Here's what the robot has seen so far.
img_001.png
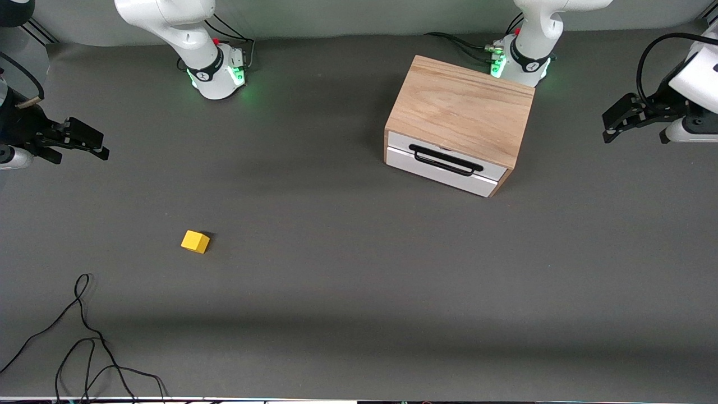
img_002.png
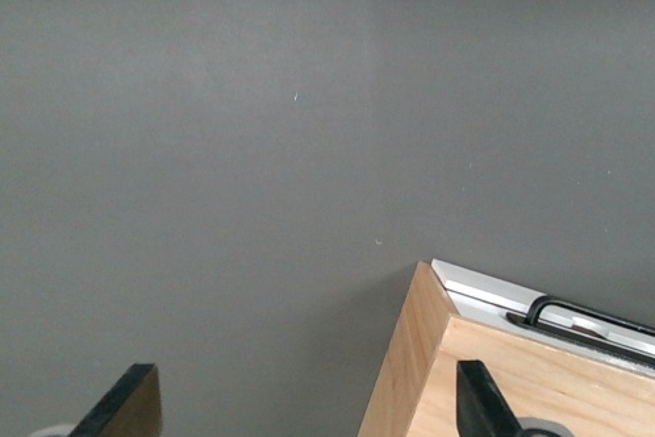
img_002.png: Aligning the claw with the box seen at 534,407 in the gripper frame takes eighteen centimetres right and fourteen centimetres down.
